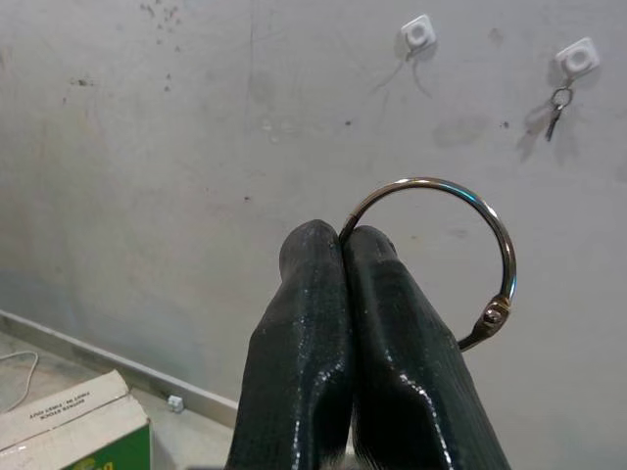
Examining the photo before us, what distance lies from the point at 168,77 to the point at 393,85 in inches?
17.83

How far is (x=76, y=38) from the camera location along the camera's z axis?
82.1cm

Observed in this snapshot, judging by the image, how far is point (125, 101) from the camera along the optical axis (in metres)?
0.826

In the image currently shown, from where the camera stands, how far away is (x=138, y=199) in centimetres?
88.8

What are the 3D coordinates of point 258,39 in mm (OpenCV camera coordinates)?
(-98, -348, 706)

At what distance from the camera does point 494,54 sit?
1.859ft

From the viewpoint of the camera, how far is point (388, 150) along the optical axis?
66.2 cm

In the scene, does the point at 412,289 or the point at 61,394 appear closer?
the point at 412,289

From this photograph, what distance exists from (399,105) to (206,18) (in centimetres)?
40.3

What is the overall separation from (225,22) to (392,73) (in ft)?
1.088

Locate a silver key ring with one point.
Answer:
(460,255)

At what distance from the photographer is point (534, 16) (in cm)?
53.5

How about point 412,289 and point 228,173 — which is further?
point 228,173

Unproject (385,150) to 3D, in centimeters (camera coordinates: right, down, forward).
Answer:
(12.2, -14.0, 66.4)

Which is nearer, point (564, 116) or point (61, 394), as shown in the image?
point (564, 116)

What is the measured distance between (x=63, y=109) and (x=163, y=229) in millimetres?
350

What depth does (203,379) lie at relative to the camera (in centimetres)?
101.5

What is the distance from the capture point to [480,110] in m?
0.595
